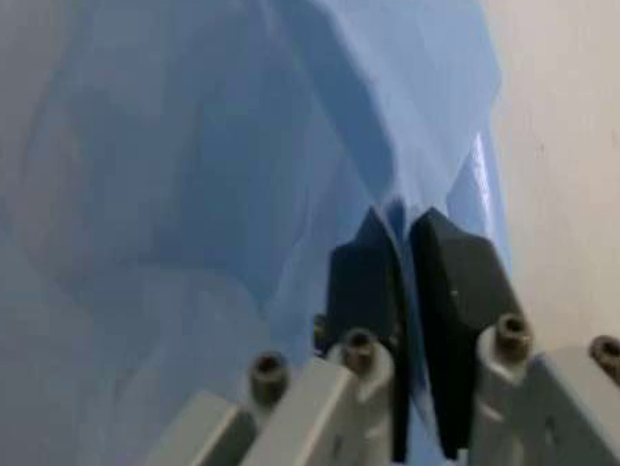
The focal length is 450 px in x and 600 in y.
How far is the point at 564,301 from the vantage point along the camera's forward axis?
26.3 centimetres

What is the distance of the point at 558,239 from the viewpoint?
25.4 centimetres

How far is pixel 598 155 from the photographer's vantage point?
0.234 metres

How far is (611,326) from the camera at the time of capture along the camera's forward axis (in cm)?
25.7

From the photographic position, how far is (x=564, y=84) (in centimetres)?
23.1

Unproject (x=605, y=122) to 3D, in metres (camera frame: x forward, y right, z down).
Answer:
(0.228, 0.162, -0.046)

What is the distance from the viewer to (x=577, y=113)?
0.761ft

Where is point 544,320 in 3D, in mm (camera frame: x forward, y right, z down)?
(272, 151, 42)

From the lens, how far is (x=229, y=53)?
24.4cm

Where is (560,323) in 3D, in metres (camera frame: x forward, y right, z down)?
(0.268, 0.159, 0.043)

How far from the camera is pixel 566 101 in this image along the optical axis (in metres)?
0.232

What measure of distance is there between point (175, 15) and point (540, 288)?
0.250m

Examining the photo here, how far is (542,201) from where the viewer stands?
0.826ft

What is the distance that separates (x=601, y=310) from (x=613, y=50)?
0.117 meters
